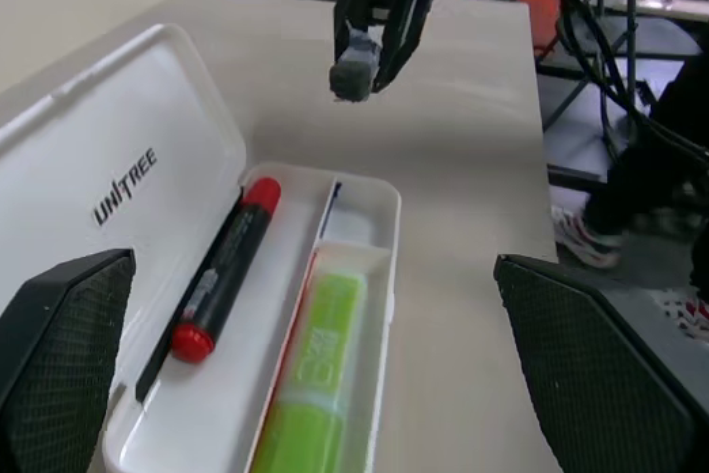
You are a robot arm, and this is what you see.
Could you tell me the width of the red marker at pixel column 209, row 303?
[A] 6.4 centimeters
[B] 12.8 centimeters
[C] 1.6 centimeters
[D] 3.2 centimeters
C
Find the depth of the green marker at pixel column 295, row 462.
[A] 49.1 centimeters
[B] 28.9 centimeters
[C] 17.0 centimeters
C
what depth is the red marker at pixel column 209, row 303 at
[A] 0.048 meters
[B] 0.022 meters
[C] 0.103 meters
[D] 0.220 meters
D
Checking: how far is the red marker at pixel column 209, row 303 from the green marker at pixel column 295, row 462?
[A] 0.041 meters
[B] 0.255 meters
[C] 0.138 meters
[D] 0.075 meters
D
